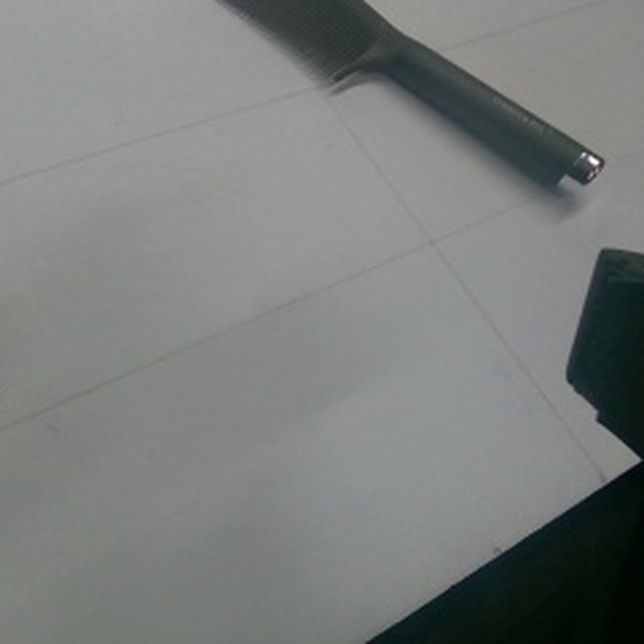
Query: If the robot collected items in top-down order as shown in the photo, which of the comb at x=336, y=33 or the handle at x=538, y=148 would be collected earlier?
Result: the comb
Query: With the least rotation, the arm should get the handle at x=538, y=148 off the edge of the image. Should the camera yaw left or right?
Result: left
Query: Shove the handle at x=538, y=148 toward the comb at x=336, y=33: does it go left or right in this picture?
Result: left
